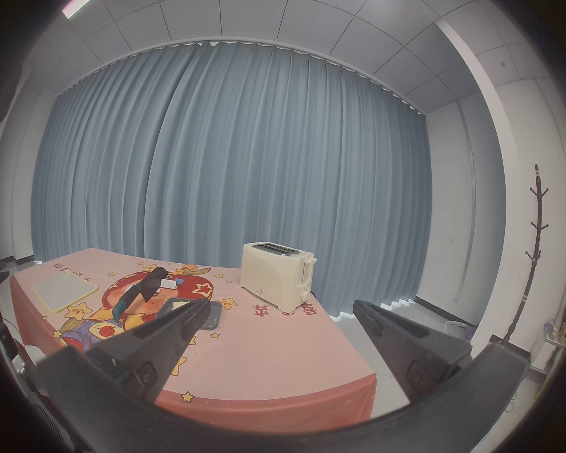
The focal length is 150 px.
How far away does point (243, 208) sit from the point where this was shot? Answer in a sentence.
The scene depth at point (243, 208) is 1.14 meters.
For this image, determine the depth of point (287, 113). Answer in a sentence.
The distance from the camera to point (287, 113) is 1.13 meters.
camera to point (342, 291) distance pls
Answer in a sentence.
Seen from the camera, point (342, 291) lies at a depth of 1.39 meters.
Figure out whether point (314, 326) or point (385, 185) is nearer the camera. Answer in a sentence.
In the comparison between point (385, 185) and point (314, 326), the closer to the camera is point (314, 326).
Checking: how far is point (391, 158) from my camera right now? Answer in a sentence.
From the lens, point (391, 158) is about 1.34 meters away.
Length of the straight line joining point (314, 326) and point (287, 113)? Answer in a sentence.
The direct distance between point (314, 326) and point (287, 113) works out to 1.45 meters.
